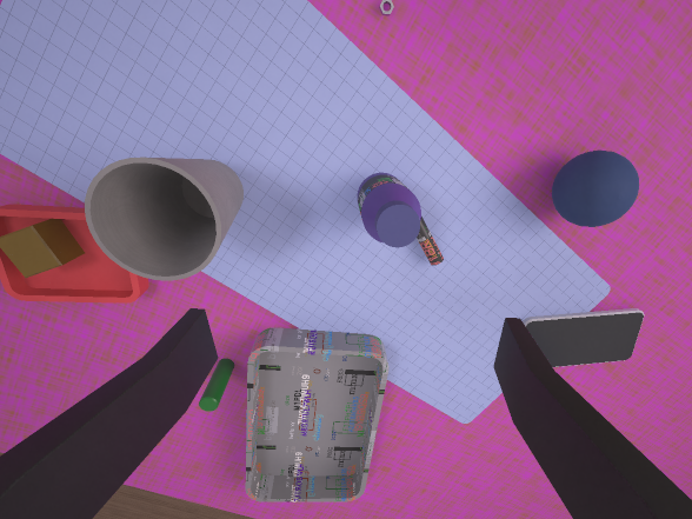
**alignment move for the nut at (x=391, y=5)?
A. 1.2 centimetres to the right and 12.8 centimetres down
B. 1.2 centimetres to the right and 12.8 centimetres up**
B

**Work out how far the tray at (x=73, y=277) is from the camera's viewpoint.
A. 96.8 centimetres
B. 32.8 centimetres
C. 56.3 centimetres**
B

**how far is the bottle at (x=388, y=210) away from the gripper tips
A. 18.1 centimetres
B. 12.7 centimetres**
B

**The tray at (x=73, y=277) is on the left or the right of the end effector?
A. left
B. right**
A

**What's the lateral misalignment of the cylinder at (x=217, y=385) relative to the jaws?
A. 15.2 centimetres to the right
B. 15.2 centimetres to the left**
B

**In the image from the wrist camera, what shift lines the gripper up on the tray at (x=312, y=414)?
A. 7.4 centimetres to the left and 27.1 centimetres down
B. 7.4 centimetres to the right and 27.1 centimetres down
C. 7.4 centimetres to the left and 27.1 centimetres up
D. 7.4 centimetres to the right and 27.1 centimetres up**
A

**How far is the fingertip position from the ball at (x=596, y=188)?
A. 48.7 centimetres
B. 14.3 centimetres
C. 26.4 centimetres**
C

